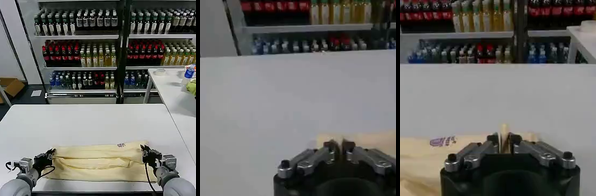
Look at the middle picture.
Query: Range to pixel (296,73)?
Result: ~0.448m
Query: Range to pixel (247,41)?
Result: ~1.336m
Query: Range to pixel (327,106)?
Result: ~0.322m
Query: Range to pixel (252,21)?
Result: ~1.252m
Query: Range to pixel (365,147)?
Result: ~0.231m
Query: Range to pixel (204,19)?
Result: ~1.834m
